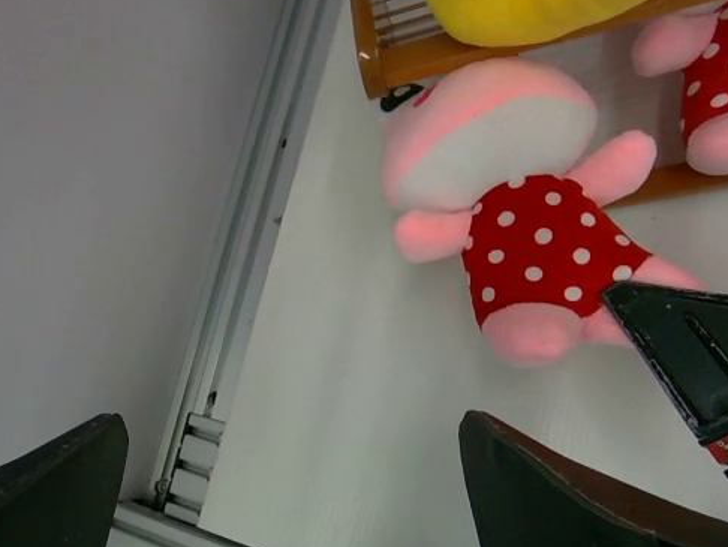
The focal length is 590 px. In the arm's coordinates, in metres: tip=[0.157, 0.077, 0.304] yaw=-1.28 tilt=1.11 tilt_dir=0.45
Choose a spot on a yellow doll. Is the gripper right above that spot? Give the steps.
Yellow doll: at (486, 18)
Where the gripper would land: (418, 457)
Offset right in the image ≈ 0.059 m
Offset up in the image ≈ 0.183 m
Image right, in the arm's axes = (cos(yaw), sin(yaw)) = (cos(-1.28), sin(-1.28)) = (0.287, -0.958)
Image up, in the arm's axes = (-sin(yaw), cos(yaw)) = (0.958, 0.287)
Move = offset right * image right + offset up * image up = 0.059 * (0.287, -0.958) + 0.183 * (0.958, 0.287) = (0.192, -0.004) m
New position = tip + move = (0.157, 0.077) + (0.192, -0.004) = (0.349, 0.073) m
Length of the move = sqrt(0.192^2 + (-0.004)^2) = 0.192 m
Lined up (within 0.02 m)? 0.192 >= 0.02, so no
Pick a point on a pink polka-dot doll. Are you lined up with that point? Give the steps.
Pink polka-dot doll: at (486, 176)
Where the gripper would land: (418, 457)
Offset right in the image ≈ 0.056 m
Offset up in the image ≈ 0.138 m
Image right, in the arm's axes = (cos(yaw), sin(yaw)) = (cos(-1.28), sin(-1.28)) = (0.287, -0.958)
Image up, in the arm's axes = (-sin(yaw), cos(yaw)) = (0.958, 0.287)
Move = offset right * image right + offset up * image up = 0.056 * (0.287, -0.958) + 0.138 * (0.958, 0.287) = (0.148, -0.014) m
New position = tip + move = (0.157, 0.077) + (0.148, -0.014) = (0.305, 0.063) m
Length of the move = sqrt(0.148^2 + (-0.014)^2) = 0.149 m
Lined up (within 0.02 m)? 0.149 >= 0.02, so no
